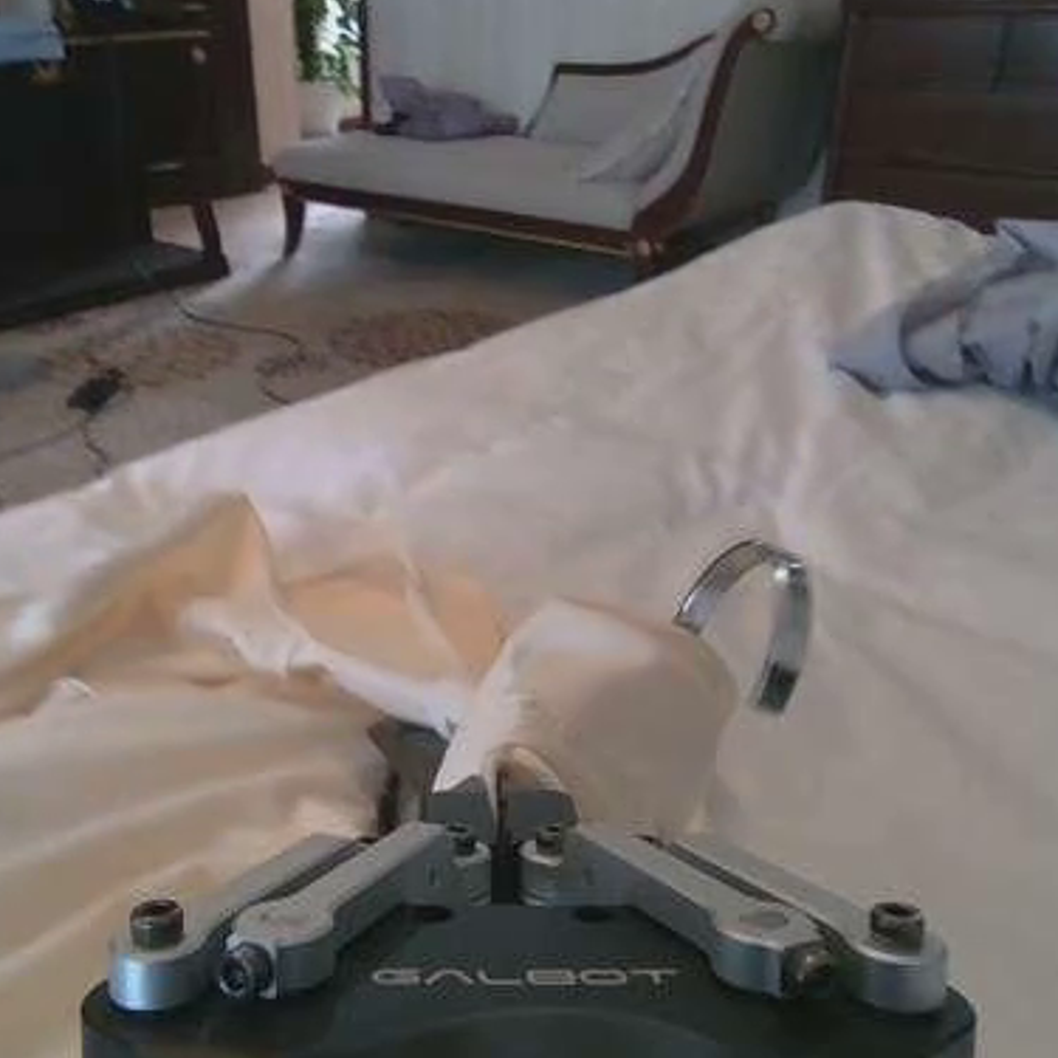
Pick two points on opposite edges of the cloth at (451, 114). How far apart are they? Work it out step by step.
Actual size ≈ 46.5 cm
Opposite edges: (387, 104), (518, 125)
Size in the image = √((518 − 387)² + (125 − 104)²) = 133 px
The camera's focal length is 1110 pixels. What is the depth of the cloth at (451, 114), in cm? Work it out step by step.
Distance = focal length × actual size / size in the image = 1110 × 46.5 / 133 = 388.1 cm
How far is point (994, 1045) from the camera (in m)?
0.375
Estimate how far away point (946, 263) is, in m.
1.277
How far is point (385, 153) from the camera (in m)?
3.570
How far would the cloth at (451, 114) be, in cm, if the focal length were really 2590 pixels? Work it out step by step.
Distance = focal length × actual size / size in the image = 2590 × 46.5 / 133 = 905.5 cm
